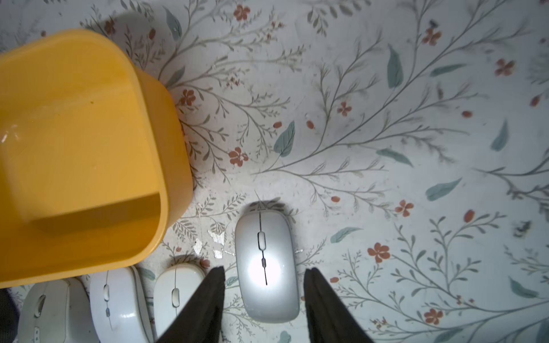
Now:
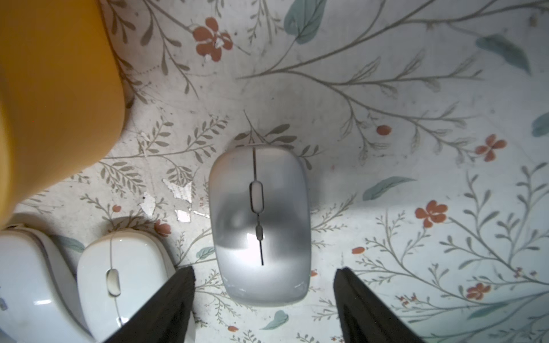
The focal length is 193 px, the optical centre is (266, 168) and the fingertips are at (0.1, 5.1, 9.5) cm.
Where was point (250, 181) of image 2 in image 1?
[257, 231]
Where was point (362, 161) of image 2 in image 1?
[326, 217]
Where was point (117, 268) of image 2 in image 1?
[178, 287]
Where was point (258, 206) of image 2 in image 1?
[263, 246]
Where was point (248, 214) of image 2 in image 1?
[257, 251]
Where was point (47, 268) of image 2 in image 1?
[135, 290]
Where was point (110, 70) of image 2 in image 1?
[189, 175]
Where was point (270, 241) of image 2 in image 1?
[271, 268]
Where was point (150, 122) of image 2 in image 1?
[203, 197]
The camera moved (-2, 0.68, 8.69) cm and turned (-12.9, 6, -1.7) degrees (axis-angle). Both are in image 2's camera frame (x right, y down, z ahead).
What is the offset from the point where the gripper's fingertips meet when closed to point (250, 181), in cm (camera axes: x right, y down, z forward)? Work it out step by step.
In image 1: (257, 231)
Lens distortion: small, but non-square pixels can throw off triangulation
Depth ≈ 10.2 cm
Right of the camera = (x − centre x) × depth ÷ focal length = (250 − 266) × 10.2 ÷ 193 = -0.8 cm
Down from the camera = (y − centre y) × depth ÷ focal length = (181 − 168) × 10.2 ÷ 193 = 0.7 cm
From the fingertips = (right, down, depth) − fingertips = (-0.8, 0.7, 10.2) − (0.1, 5.1, 9.5) = (-0.9, -4.4, 0.7) cm
Between the fingers? no
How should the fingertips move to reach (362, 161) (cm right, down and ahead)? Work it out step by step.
In image 1: (326, 217)
Lens distortion: small
Corrected for the turn = (326, 217) rotated by (12.9, -6, 1.7) degrees = (302, 173)
Disparity in x = 302 − 362 = -60 px
Pixels from centre = 302 − 266 = 36 px
Depth = (focal length × move right − pixels from centre × move ahead) ÷ disparity = (193 × (-2) − 36 × 8.69) ÷ (-60) = (-386 − 312.84) ÷ (-60) = -698.84 ÷ (-60) = 11.6 cm
Right of the camera = (x − centre x) × depth ÷ focal length = (362 − 266) × 11.6 ÷ 193 = 5.8 cm
Down from the camera = (y − centre y) × depth ÷ focal length = (161 − 168) × 11.6 ÷ 193 = -0.4 cm
From the fingertips = (right, down, depth) − fingertips = (5.8, -0.4, 11.6) − (0.1, 5.1, 9.5) = (5.7, -5.5, 2.1) cm
Between the fingers? no
